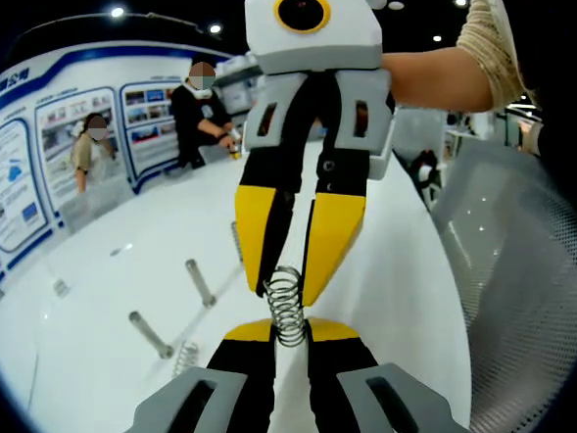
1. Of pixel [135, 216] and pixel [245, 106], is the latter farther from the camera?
Yes
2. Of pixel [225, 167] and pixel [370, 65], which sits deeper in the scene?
Pixel [225, 167]
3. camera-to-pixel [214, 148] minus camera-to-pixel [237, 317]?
1218 mm
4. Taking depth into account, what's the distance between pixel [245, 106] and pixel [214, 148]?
1345 mm
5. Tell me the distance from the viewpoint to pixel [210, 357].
143 mm
